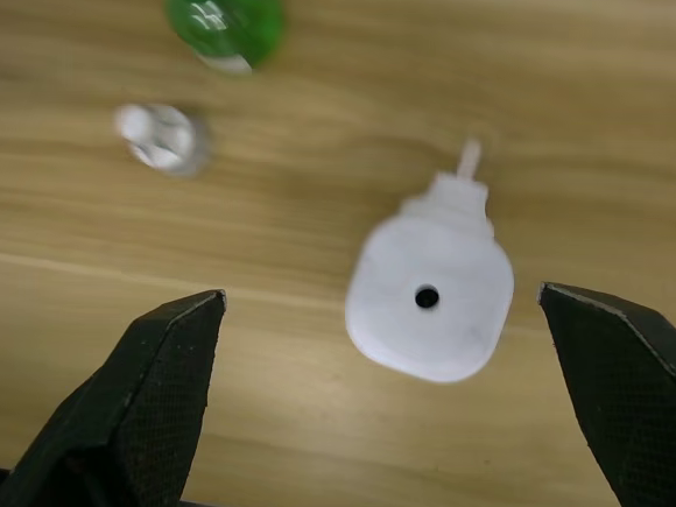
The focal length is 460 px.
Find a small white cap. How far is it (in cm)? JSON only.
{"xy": [133, 120], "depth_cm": 15.8}
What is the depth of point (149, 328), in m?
0.073
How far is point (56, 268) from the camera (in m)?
0.200
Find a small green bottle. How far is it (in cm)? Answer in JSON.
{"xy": [226, 16], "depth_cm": 16.1}
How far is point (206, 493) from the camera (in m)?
0.203
